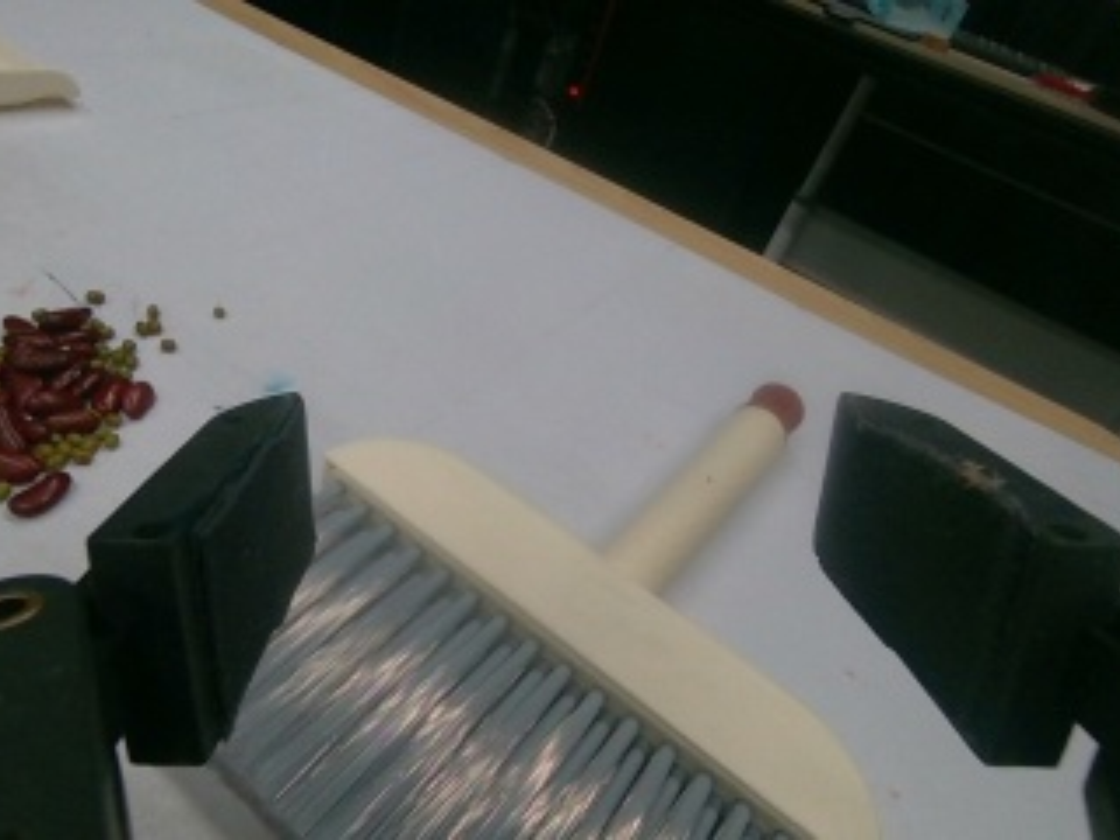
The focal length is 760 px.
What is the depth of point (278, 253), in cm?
32.3
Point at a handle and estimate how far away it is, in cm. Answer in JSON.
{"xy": [680, 519], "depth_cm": 25.9}
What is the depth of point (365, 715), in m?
0.176
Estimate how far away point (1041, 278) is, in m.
1.426
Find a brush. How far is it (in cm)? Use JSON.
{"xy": [488, 698], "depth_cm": 18.6}
